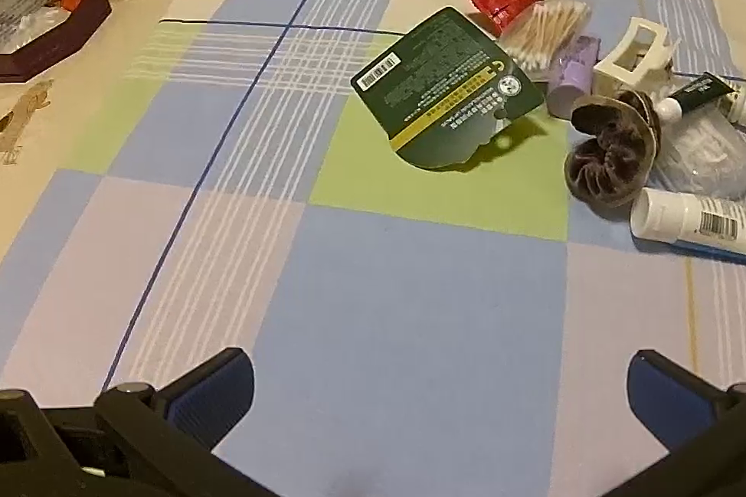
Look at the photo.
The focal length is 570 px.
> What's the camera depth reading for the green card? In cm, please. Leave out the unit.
34.5
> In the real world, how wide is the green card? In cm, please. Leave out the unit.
9.1
